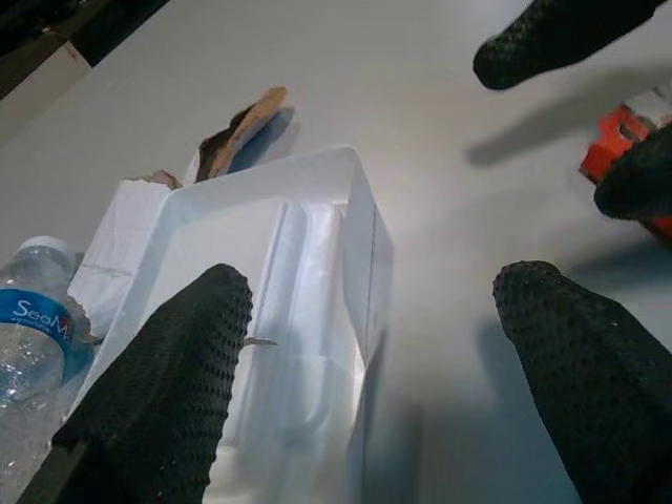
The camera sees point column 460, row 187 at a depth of 185mm.
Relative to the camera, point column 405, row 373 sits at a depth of 147mm.
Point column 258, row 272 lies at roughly 153mm from the camera.
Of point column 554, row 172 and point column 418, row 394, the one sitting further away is point column 554, row 172.
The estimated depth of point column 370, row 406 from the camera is 145mm.
